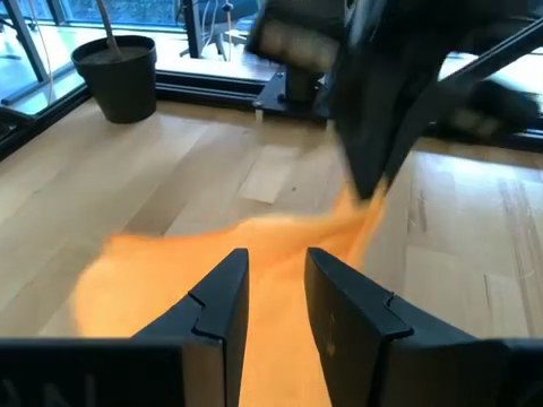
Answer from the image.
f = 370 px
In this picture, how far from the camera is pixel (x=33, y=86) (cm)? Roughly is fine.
about 262 centimetres
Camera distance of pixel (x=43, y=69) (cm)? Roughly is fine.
about 268 centimetres
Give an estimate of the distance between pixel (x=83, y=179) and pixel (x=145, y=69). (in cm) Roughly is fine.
about 18 centimetres
